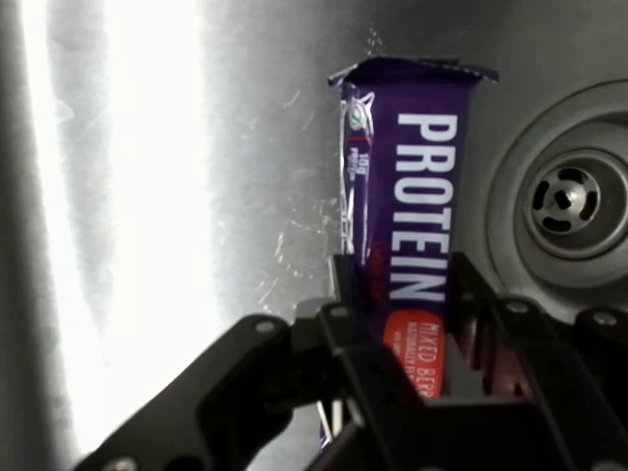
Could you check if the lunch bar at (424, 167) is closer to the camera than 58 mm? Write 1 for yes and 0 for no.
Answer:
0
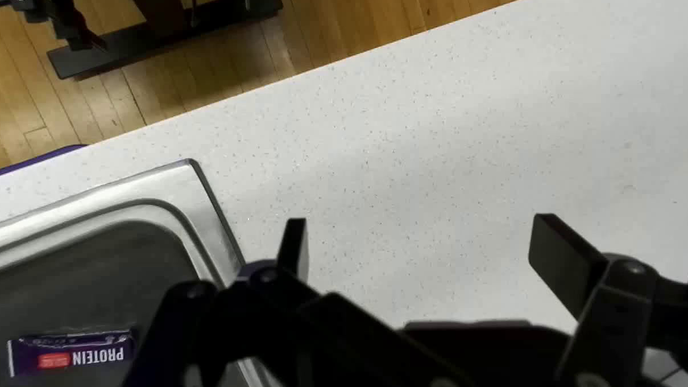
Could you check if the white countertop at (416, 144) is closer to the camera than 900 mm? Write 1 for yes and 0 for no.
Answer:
1
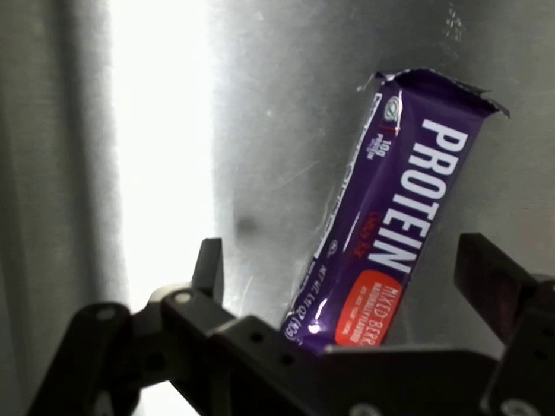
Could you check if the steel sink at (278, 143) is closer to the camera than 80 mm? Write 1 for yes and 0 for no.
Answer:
0
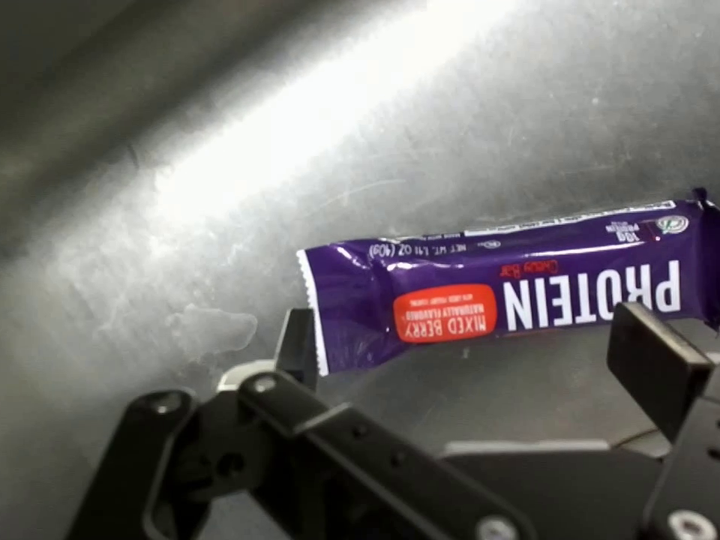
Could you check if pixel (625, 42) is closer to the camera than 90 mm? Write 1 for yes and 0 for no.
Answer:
0
